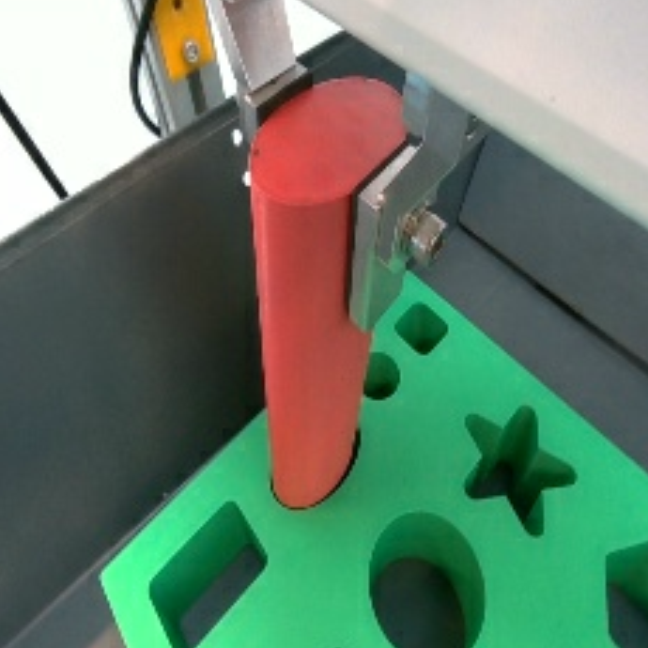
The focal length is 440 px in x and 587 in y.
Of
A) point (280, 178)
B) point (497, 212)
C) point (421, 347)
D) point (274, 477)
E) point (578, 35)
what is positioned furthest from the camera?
point (497, 212)

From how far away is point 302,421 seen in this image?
0.171 m

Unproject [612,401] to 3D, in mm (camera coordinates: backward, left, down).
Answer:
(-301, -194, 39)

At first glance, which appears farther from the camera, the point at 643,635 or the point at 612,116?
the point at 643,635

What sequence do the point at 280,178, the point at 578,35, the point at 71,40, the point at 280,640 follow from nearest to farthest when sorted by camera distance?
the point at 578,35 → the point at 280,178 → the point at 280,640 → the point at 71,40

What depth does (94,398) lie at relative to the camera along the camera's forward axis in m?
0.238

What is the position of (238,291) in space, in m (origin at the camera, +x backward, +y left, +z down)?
(-0.277, 0.054, -0.015)

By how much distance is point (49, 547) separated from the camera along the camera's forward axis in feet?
0.796

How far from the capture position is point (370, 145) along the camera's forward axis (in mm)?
120

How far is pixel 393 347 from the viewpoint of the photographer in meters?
0.271

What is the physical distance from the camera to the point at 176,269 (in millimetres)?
249

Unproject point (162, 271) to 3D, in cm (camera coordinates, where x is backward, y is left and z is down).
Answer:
(-24.4, 9.1, -2.2)

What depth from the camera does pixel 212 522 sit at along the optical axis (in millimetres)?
226

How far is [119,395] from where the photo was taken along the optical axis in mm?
247

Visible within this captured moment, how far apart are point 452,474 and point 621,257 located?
7.61 inches

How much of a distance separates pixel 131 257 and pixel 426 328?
0.609ft

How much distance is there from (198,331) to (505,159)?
0.881 feet

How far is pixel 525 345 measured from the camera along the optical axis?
328 millimetres

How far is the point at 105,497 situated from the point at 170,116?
184mm

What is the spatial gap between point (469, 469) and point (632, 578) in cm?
9.4

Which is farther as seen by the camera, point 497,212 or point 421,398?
point 497,212

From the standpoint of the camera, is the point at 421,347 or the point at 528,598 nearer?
the point at 528,598
